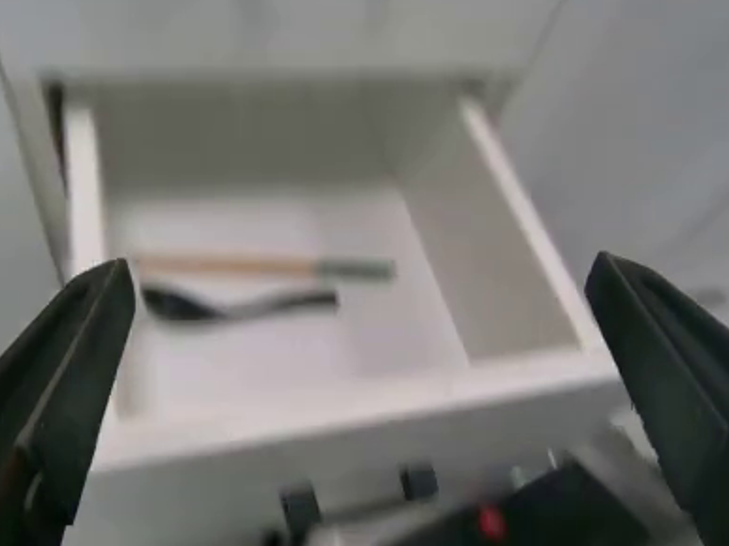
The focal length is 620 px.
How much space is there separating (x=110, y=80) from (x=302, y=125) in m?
0.222

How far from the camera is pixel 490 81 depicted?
496 mm

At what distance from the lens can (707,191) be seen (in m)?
0.830

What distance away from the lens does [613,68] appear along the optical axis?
0.523m

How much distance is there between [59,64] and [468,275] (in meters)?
0.326

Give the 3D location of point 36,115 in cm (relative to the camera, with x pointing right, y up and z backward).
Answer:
(-21.4, 10.2, -38.4)

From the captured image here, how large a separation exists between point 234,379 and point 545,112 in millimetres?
349

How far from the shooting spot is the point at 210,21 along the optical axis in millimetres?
363

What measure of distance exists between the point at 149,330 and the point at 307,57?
22.3 centimetres

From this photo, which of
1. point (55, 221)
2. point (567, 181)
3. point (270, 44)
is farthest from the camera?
point (567, 181)

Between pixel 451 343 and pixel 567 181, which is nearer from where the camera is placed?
pixel 451 343

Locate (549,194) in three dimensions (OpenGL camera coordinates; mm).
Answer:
(200, 85, -693)

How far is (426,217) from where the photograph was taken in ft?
1.783

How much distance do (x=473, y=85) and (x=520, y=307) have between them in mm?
183

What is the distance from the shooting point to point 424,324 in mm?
512

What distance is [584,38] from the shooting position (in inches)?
18.87

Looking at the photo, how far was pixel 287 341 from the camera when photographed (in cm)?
46.6

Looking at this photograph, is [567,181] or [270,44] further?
[567,181]

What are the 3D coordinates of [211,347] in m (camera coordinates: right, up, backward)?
(-0.115, -0.056, -0.445)

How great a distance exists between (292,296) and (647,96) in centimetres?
36.9

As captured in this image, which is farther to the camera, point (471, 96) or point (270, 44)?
point (471, 96)

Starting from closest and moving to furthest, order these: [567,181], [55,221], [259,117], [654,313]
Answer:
[654,313] → [55,221] → [259,117] → [567,181]

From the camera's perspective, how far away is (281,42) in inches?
15.52
